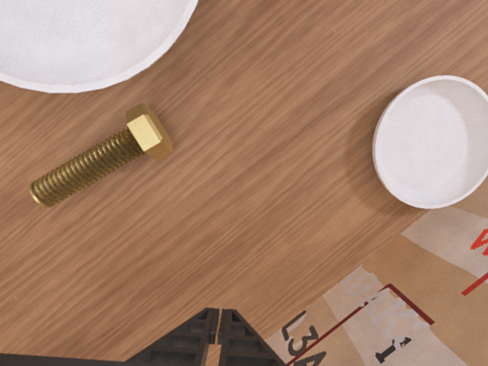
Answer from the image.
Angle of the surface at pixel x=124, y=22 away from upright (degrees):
90
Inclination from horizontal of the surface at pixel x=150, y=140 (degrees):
0
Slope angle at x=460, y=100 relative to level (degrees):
34
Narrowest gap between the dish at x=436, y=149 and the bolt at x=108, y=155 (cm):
11.0
